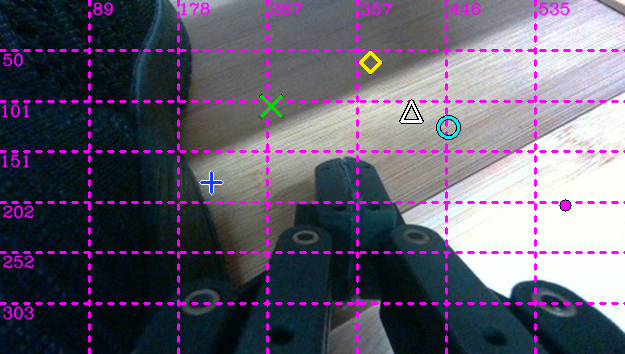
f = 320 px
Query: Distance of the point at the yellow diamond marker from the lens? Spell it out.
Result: Fifteen centimetres.
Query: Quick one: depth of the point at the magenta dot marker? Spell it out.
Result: Eleven centimetres.
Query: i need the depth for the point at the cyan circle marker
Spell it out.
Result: Thirteen centimetres.
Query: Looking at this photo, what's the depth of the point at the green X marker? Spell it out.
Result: Fourteen centimetres.
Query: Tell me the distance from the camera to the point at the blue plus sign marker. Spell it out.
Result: Twelve centimetres.
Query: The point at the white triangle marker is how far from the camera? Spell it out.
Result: Fourteen centimetres.
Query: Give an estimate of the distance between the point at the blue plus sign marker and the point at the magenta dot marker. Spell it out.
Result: Thirteen centimetres.
